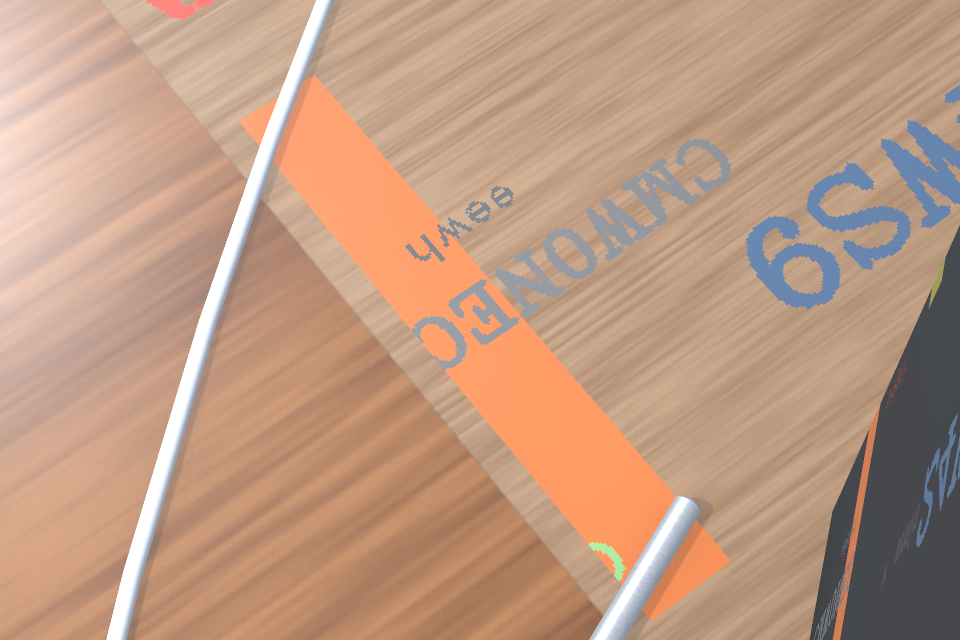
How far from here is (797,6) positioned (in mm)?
417

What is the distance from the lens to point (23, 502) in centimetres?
36.5

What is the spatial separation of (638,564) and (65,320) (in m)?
0.125

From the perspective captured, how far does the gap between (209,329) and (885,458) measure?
145mm

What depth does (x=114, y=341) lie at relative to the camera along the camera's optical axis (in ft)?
1.249

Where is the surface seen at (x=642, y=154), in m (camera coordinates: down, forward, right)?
(-0.035, 0.400, 0.034)

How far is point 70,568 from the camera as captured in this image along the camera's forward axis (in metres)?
0.359

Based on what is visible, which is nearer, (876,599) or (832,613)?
(876,599)

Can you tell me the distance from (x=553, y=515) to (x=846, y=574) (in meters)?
0.070

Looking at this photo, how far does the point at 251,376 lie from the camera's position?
0.377 m

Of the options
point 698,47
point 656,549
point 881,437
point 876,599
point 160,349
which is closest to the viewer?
point 876,599

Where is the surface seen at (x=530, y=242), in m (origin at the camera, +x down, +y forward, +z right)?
(-0.016, 0.391, 0.010)

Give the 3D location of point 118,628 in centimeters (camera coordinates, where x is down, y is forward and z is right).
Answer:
(5.7, 35.0, -6.6)

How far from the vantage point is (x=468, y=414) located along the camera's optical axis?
0.374 metres

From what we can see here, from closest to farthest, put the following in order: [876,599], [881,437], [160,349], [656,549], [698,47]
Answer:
[876,599] < [881,437] < [656,549] < [160,349] < [698,47]

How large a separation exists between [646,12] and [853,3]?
0.045 m

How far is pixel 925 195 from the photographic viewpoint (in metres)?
0.395

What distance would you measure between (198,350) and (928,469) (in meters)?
0.176

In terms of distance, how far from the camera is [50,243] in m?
0.391

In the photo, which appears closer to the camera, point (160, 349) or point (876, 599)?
point (876, 599)

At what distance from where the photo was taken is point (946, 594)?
0.205 m

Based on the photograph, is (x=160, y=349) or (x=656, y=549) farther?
(x=160, y=349)

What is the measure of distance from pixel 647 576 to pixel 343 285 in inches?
3.43
